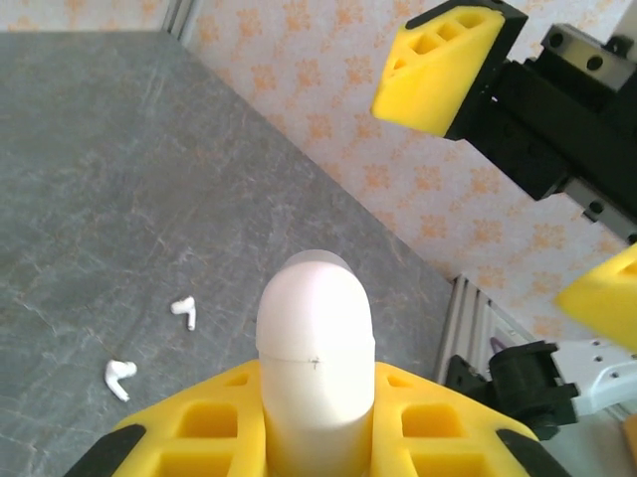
the surface at x=521, y=305 depth from viewpoint - 724 mm
camera distance the surface at x=209, y=92 minus the surface at x=536, y=156 - 480 mm
depth to the surface at x=400, y=396 - 72 mm
Euclidean the surface at x=552, y=16–the surface at x=400, y=396 - 647 mm
range to the surface at x=496, y=133 - 194 mm
Distance (the surface at x=521, y=305, the surface at x=536, y=156) - 634 mm
the surface at x=96, y=43 distance to camera - 574 mm
the surface at x=552, y=16 camera depth - 530 mm
